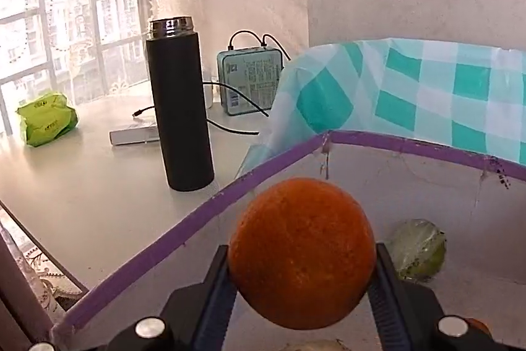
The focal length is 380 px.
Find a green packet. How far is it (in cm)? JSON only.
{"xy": [47, 122], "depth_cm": 66.7}
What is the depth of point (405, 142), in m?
0.346
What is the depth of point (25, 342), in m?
0.523
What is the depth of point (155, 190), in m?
0.489
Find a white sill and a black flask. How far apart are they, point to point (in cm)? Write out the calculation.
White sill: pixel (70, 175), depth ≈ 53.6 cm
Black flask: pixel (180, 104), depth ≈ 43.7 cm
Gap across the image ≈ 24.8 cm
Depth gap = 53.6 − 43.7 = 9.9 cm
Distance = √(gap across the image² + depth gap²) = √(24.8² + 9.9²) = 26.7 cm
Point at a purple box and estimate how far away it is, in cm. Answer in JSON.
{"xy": [157, 250], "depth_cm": 23.1}
